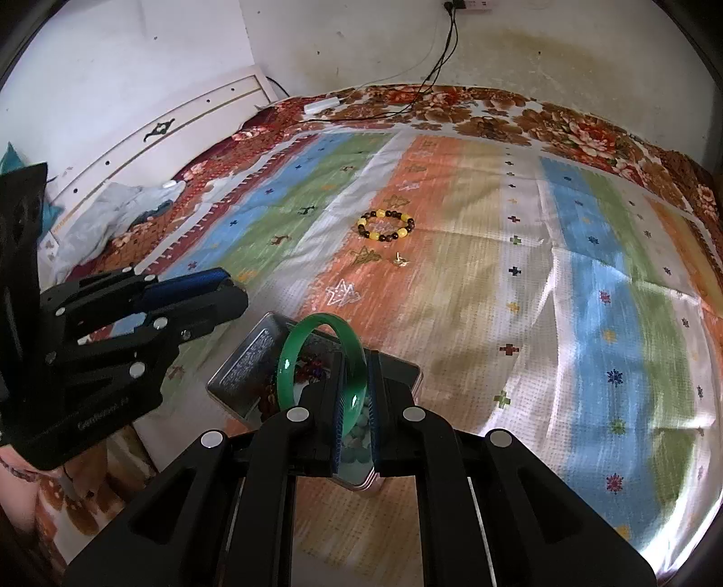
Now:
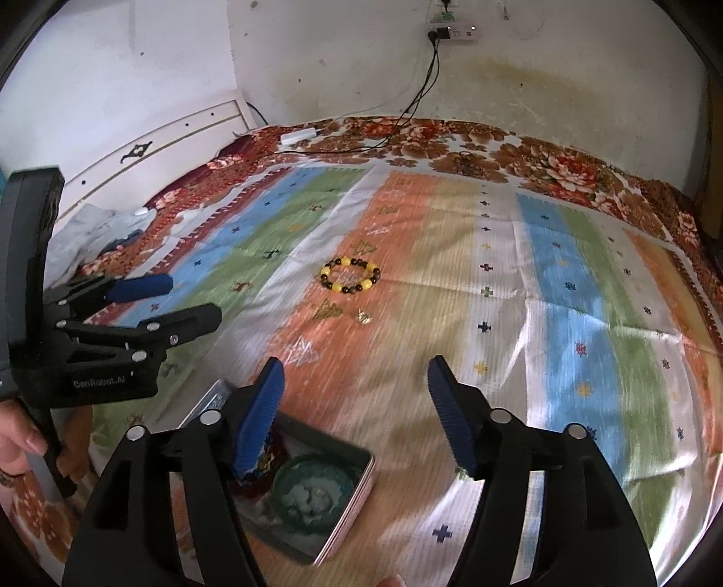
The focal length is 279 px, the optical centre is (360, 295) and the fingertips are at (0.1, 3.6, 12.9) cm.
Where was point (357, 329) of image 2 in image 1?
[395, 271]
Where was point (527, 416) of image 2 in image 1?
[557, 354]
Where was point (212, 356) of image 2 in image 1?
[255, 303]
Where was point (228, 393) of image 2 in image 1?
[277, 330]
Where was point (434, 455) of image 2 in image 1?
[473, 385]
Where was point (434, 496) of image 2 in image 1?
[476, 423]
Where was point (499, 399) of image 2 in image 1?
[531, 337]
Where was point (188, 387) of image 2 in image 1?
[229, 335]
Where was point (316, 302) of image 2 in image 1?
[355, 249]
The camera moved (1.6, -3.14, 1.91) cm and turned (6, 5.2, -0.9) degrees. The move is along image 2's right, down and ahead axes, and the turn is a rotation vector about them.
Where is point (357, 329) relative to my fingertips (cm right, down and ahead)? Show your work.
Match in image 1: (395, 271)
Lens distortion: small
Without the rotation = (395, 271) rotated by (-6, -5.2, 0.9) degrees = (370, 301)
Shift in y = 301 − 329 = -28 px
Pixels from centre = 301 − 295 = 6 px
Depth = (focal length × move down − pixels from centre × move ahead) ÷ shift = (279 × (-3.14) − 6 × 1.91) ÷ (-28) = (-876.06 − 11.46) ÷ (-28) = -887.52 ÷ (-28) = 31.7 cm
Right of the camera = (x − centre x) × depth ÷ focal length = (357 − 360) × 31.7 ÷ 279 = -0.3 cm
Down from the camera = (y − centre y) × depth ÷ focal length = (329 − 295) × 31.7 ÷ 279 = 3.9 cm
From the fingertips = (right, down, depth) − fingertips = (-0.3, 3.9, 31.7) − (0.1, 3.6, 12.9) = (-0.4, 0.3, 18.8) cm
Is that point where the fingertips would close? no
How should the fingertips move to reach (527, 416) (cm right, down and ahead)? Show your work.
Match in image 1: (557, 354)
Lens distortion: too large to triangulate
Depth ≈ 21.3 cm
Right of the camera ≈ 16.1 cm
Down from the camera ≈ 11.6 cm
From the fingertips = (right, down, depth) − fingertips = (16.1, 11.6, 21.3) − (0.1, 3.6, 12.9) = (16.0, 8.0, 8.4) cm
Is that point where the fingertips would close? no
